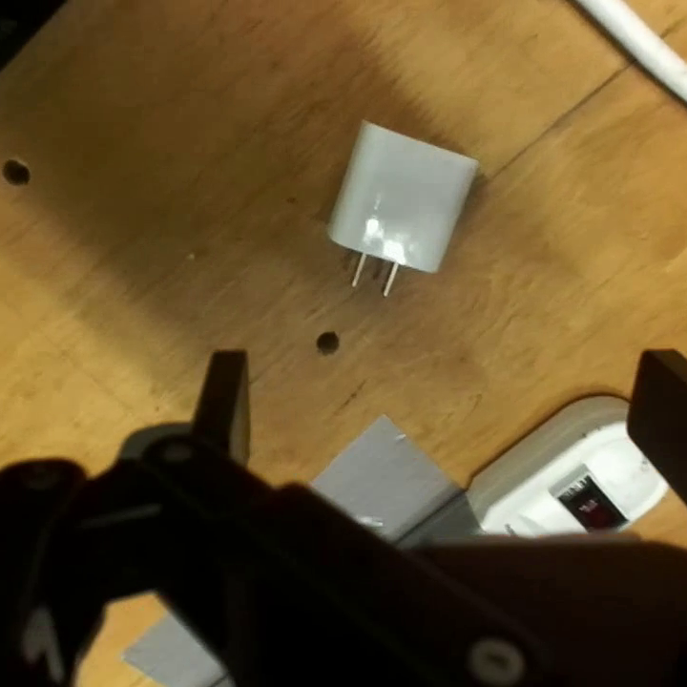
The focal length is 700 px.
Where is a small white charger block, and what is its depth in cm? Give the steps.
Location: (401, 198)
Opposite edges: (339, 196), (451, 235)
Size in pixels = sqrt((451 - 339)^2 + (235 - 196)^2) = 119 px
Physical size: about 4.2 cm
Depth = focal length * physical size / size in pixels = 700 * 4.2 / 119 = 24.7 cm
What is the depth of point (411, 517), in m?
0.320
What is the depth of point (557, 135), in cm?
26.1
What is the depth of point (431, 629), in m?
0.070
